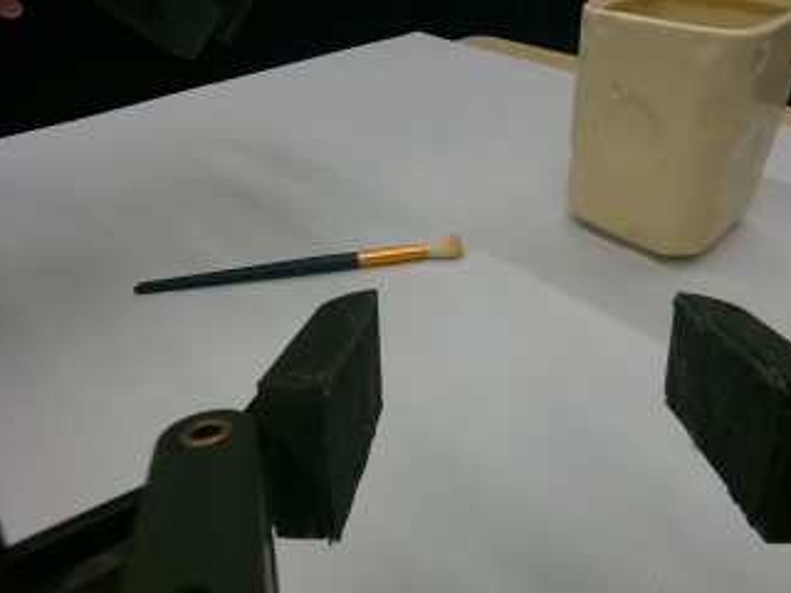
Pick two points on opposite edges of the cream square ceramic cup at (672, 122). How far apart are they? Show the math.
Actual span ≈ 9.3 cm
Edges: (575, 115), (775, 131)
Apparent span = √((775 - 575)² + (131 - 115)²) = 201 px
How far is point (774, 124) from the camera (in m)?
0.25
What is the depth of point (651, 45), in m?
0.21
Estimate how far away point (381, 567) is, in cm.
15.7
